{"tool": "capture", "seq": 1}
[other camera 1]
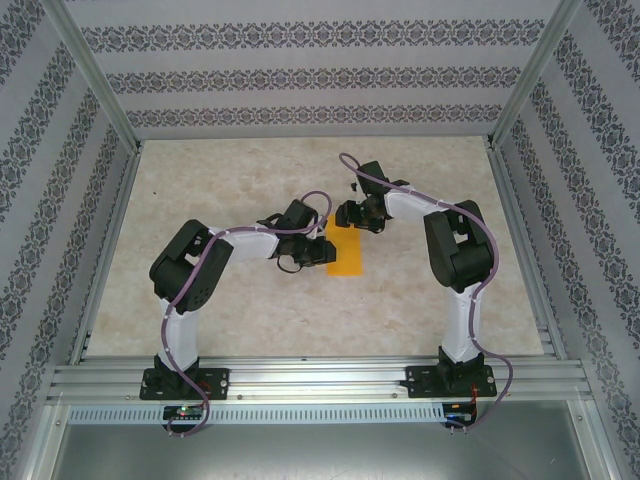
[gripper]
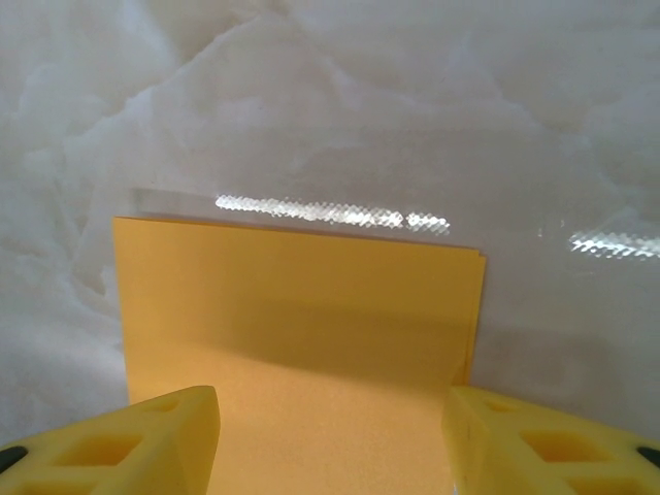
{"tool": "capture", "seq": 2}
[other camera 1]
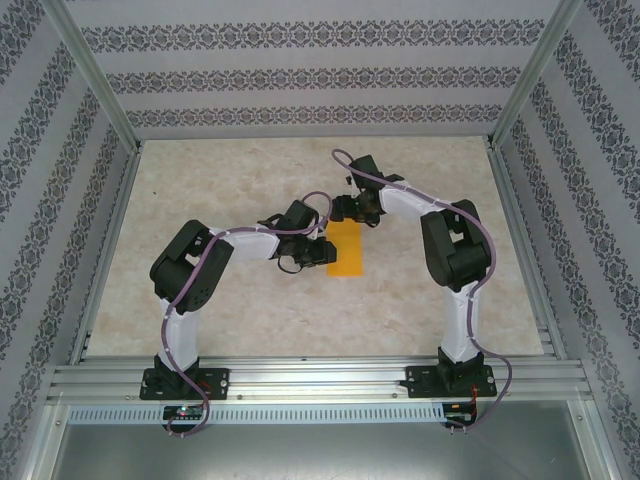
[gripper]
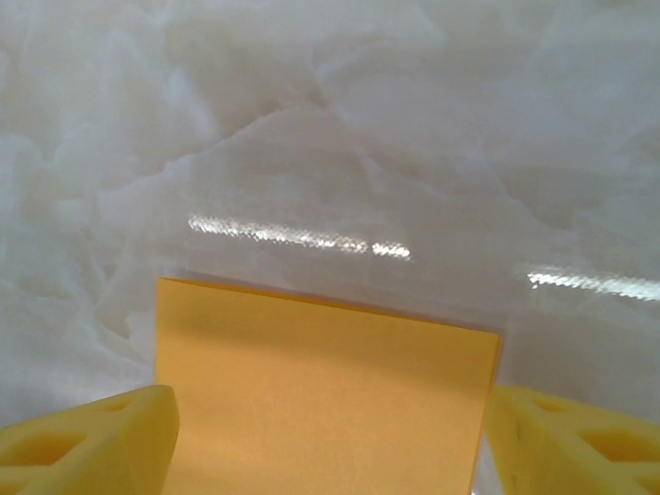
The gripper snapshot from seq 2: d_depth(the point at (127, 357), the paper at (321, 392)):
2.1 cm
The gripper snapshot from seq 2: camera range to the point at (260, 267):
12.0 cm
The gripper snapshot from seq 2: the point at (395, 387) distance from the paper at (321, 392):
2.1 cm
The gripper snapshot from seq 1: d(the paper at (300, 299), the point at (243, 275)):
1.7 cm
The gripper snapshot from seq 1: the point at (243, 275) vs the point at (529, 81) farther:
the point at (243, 275)
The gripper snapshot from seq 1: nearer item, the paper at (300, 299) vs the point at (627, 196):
the point at (627, 196)
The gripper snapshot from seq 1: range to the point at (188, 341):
11.9 cm
